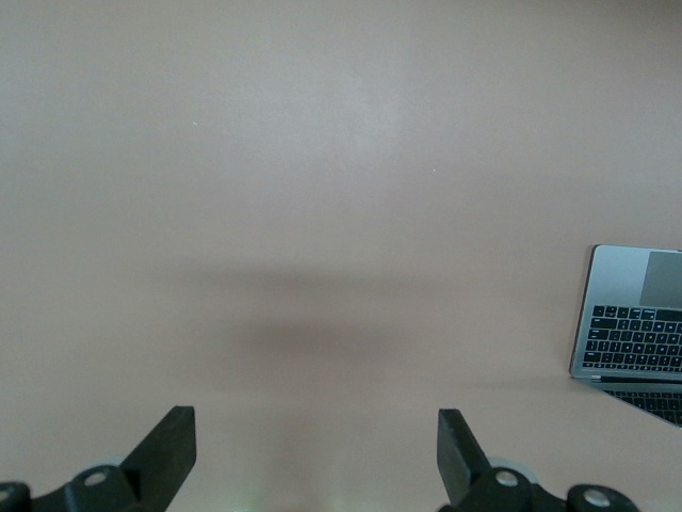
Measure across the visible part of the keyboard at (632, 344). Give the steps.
Real size ≈ 9.8 cm
Edge pixels: (631, 369), (635, 308)
Size in pixels = √((635 - 631)² + (369 - 308)²) = 61 px
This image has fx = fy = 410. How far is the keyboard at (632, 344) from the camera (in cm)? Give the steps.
Depth = focal length × real size / size in pixels = 410 × 9.8 / 61 = 65.9 cm
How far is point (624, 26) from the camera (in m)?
0.551
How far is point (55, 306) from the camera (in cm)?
58.7
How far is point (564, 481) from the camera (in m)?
0.677
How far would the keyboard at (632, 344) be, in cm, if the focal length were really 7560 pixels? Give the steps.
Depth = focal length × real size / size in pixels = 7560 × 9.8 / 61 = 1214.6 cm
